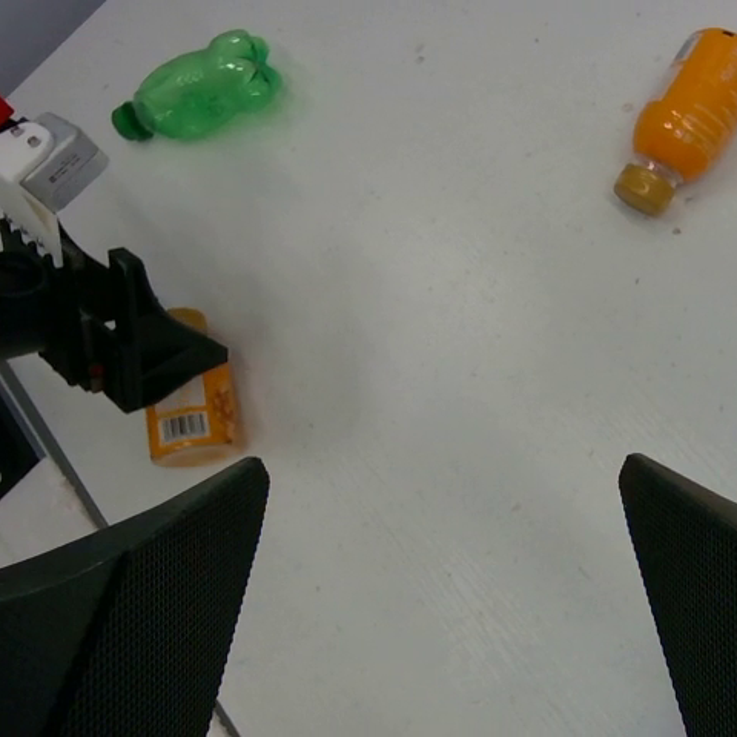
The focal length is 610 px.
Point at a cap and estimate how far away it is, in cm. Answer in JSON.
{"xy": [644, 191], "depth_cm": 42.0}
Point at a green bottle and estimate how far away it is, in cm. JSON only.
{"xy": [194, 92], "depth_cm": 50.1}
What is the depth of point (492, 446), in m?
0.44
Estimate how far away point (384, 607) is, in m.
0.44
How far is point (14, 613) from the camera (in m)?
0.06
